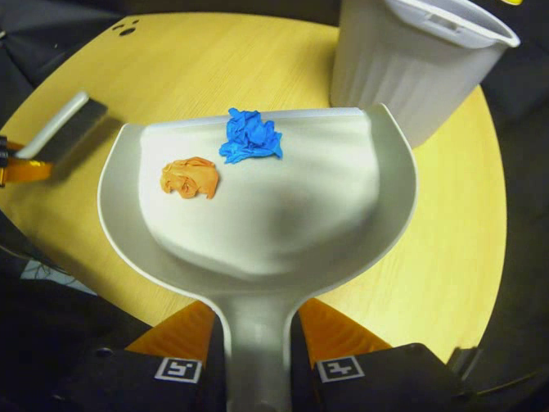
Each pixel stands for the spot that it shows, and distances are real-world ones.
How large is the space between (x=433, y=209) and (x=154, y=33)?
2.146 feet

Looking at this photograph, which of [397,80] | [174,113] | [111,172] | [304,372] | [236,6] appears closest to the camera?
[304,372]

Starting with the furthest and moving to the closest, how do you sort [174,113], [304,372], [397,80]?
1. [174,113]
2. [397,80]
3. [304,372]

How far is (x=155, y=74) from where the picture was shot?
0.364 meters

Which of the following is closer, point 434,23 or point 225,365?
point 225,365

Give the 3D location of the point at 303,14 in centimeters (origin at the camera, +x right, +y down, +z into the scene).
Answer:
(7.3, -45.3, 41.1)

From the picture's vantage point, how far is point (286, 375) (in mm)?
79

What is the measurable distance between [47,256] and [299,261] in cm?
34.7

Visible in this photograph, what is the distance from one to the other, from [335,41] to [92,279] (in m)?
0.590

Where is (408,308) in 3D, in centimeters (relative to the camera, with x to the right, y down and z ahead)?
(14.9, 13.2, 24.4)

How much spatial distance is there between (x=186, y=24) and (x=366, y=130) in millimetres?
537

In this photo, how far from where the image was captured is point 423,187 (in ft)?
0.967

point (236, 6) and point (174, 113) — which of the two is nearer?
point (174, 113)

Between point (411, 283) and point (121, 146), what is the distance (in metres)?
0.322

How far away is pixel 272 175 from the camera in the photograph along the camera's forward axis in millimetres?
188

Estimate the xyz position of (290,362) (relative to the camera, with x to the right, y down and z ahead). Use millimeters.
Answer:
(7, 67, 82)

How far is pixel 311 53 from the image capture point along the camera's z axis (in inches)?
15.08

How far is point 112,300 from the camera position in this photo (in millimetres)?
244

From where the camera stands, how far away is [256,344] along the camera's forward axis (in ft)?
0.319

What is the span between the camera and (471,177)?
0.972 ft

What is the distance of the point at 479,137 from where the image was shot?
0.323 metres

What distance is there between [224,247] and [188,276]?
33 millimetres

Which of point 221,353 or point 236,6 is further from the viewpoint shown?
point 236,6
